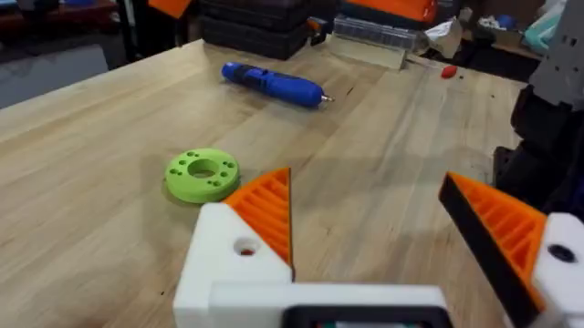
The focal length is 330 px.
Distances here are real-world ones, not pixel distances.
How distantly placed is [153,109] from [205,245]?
0.483m

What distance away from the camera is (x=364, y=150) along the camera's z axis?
1.700 feet

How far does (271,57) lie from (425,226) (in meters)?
0.550

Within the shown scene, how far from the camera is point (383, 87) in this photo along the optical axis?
28.49 inches

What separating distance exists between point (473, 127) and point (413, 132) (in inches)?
5.13

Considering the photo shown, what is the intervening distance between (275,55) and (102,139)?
0.445 meters

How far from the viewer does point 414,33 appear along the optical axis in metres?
0.767

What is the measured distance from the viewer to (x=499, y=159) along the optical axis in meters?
0.495

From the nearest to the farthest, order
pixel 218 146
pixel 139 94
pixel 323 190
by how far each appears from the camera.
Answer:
pixel 323 190 → pixel 218 146 → pixel 139 94

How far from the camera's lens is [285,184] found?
6.86 inches

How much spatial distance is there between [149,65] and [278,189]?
0.637 metres

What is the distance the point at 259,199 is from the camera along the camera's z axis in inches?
6.51

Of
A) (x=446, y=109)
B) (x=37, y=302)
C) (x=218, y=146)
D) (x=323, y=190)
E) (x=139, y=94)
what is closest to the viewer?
(x=37, y=302)

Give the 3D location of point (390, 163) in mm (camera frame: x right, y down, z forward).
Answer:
(151, -6, 498)

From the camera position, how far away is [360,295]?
4.00 inches

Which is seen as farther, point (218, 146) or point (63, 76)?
point (63, 76)

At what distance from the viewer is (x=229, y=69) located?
0.642 meters

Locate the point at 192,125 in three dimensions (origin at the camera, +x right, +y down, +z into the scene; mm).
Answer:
(-155, -67, 529)

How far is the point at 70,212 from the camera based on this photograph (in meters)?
0.364

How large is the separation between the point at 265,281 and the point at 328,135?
0.446 meters

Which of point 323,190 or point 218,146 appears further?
point 218,146

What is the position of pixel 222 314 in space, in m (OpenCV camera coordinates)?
(-0.021, 0.047, 0.106)

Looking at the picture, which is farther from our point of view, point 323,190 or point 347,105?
point 347,105
